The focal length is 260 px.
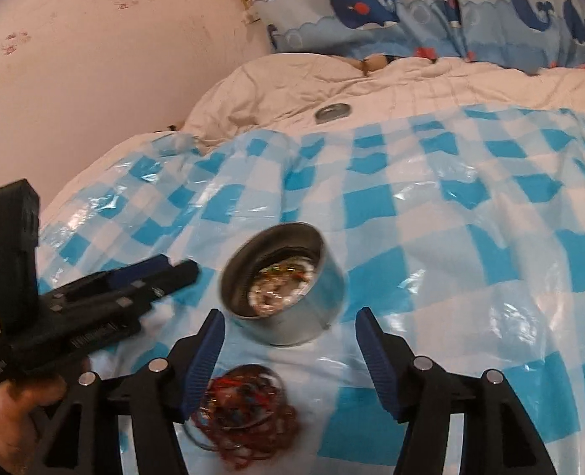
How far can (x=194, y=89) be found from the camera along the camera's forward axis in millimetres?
943

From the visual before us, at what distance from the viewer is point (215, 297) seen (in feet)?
0.86

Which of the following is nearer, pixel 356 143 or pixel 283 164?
pixel 283 164

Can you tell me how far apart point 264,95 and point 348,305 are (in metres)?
0.83

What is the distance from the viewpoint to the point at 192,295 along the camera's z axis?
0.887 ft

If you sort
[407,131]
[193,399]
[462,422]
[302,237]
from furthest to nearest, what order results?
[407,131] > [302,237] > [462,422] > [193,399]

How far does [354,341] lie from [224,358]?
0.11m

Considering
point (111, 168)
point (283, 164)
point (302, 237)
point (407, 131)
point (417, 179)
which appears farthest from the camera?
point (111, 168)

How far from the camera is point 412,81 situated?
0.60 meters

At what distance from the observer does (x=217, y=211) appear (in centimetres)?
31.5

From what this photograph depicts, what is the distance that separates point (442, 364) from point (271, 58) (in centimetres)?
115.2

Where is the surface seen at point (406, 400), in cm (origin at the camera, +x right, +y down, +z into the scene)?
(3.5, 4.9, 6.1)

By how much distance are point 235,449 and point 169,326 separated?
16.1 cm

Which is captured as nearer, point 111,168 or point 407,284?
point 407,284

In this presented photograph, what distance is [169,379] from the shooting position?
0.223 ft

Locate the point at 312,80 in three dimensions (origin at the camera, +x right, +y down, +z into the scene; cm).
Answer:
(7.5, -58.6, 83.7)

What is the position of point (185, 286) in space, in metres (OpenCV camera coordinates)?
(-0.075, 0.034, 0.168)

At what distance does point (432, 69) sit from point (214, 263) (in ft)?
2.72

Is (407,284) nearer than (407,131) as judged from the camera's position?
Yes

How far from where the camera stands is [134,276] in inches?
7.43

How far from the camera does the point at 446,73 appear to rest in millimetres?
573

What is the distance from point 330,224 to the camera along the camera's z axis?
0.916ft

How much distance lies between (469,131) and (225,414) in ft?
1.52
